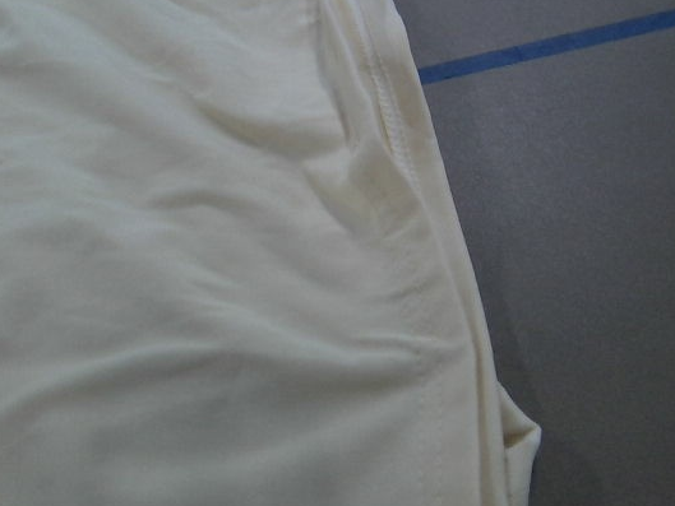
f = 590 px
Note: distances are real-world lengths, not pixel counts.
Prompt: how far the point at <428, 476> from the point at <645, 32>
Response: 20.9 centimetres

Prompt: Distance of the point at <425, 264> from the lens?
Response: 21.0 centimetres

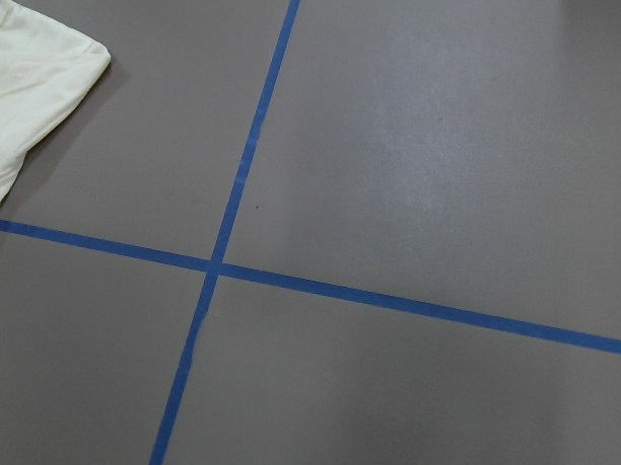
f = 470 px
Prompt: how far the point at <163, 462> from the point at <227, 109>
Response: 28.9 centimetres

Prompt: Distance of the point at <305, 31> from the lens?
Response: 44.4 centimetres

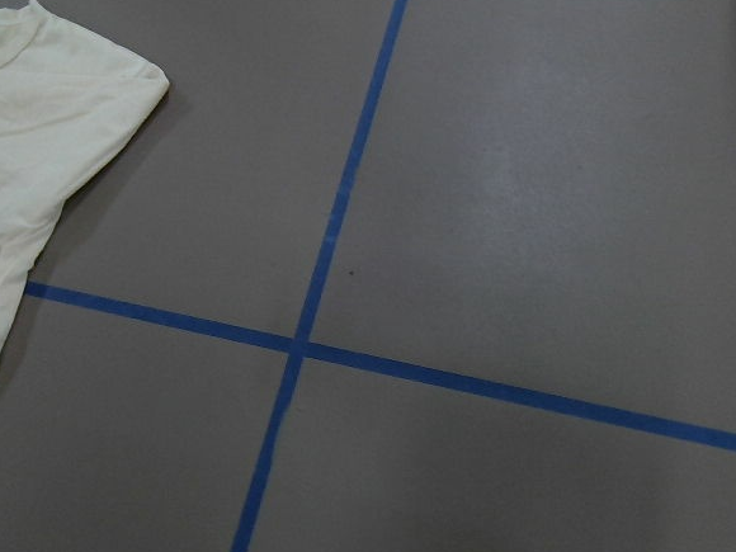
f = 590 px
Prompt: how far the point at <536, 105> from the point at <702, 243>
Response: 14.6 centimetres

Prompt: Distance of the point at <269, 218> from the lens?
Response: 41.2 centimetres

